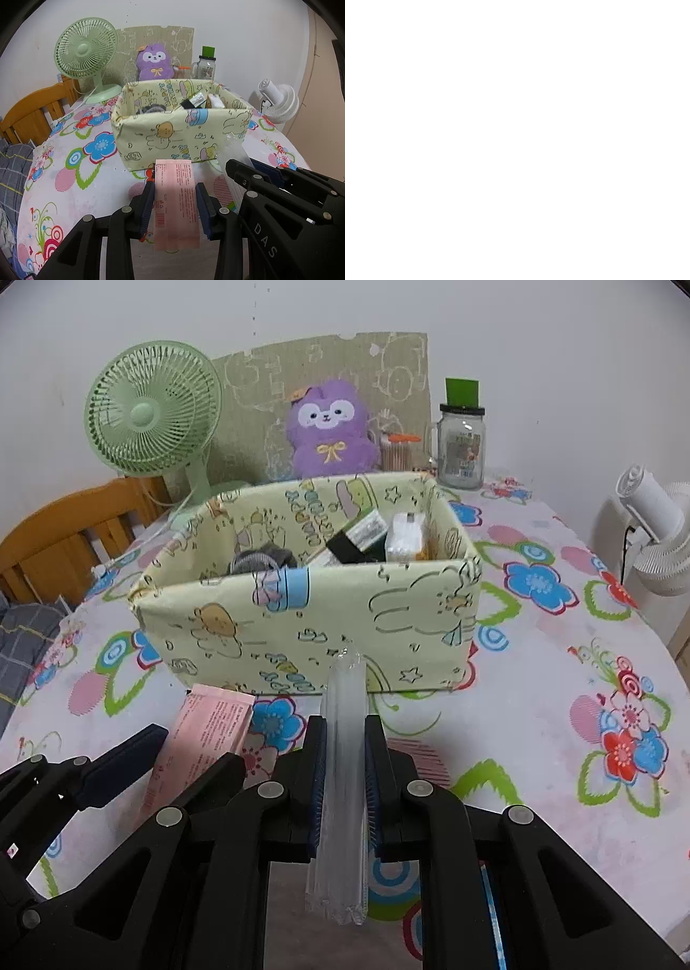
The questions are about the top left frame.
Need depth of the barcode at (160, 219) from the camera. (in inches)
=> 4.0
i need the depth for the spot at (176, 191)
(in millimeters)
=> 119
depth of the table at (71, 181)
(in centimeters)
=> 18.1
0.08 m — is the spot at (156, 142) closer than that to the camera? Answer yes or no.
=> No.
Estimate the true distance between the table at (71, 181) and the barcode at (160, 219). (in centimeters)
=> 19.0
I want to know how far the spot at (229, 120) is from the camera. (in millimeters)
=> 165
